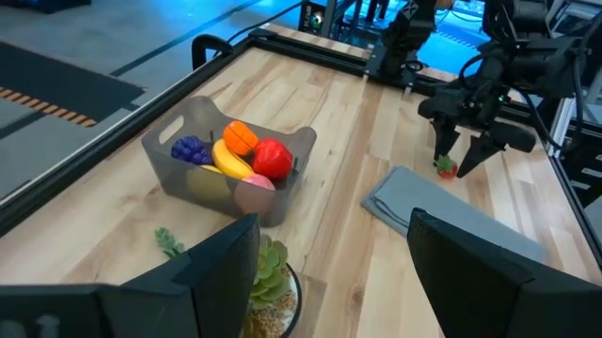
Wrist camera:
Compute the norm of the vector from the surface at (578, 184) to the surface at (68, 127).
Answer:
233.4 centimeters.
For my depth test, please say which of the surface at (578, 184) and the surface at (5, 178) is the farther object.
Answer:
The surface at (5, 178).
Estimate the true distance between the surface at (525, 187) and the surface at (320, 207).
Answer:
38.8 centimeters.
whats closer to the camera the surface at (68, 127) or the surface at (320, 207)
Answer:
The surface at (320, 207).
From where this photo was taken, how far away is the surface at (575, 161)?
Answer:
71.6 centimeters.
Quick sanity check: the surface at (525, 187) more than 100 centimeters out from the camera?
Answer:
No.
